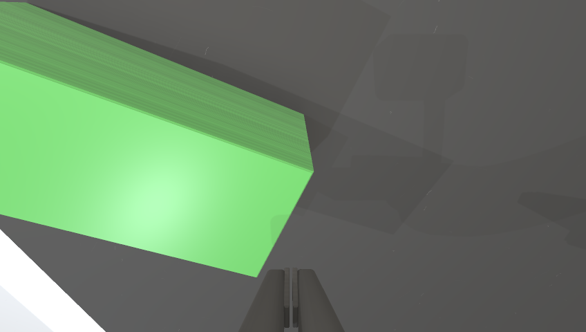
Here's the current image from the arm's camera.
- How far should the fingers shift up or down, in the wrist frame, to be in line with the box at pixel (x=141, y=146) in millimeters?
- 25 millimetres up.
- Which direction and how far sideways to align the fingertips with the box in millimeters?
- 74 millimetres to the left.
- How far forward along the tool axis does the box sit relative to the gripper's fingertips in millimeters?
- 57 millimetres.
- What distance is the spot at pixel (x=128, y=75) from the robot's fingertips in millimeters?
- 140 millimetres.
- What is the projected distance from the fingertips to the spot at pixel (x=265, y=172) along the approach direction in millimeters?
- 58 millimetres.
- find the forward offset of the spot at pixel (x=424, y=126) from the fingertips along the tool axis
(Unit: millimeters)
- 153 millimetres.
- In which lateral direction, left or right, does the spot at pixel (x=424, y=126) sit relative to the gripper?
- Right.
